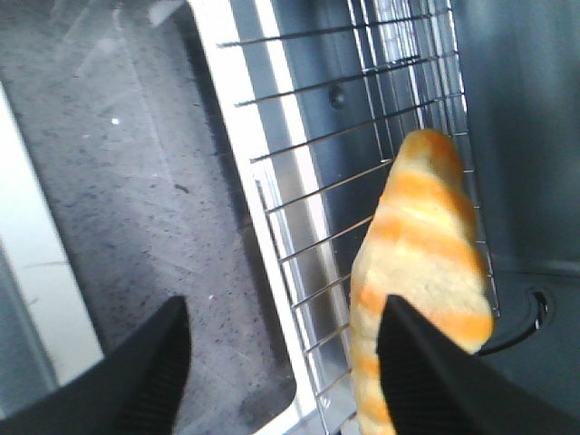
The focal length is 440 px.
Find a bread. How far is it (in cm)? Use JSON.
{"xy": [420, 256], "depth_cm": 21.7}
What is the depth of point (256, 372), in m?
0.272
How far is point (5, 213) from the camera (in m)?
0.171
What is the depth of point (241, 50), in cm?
24.7
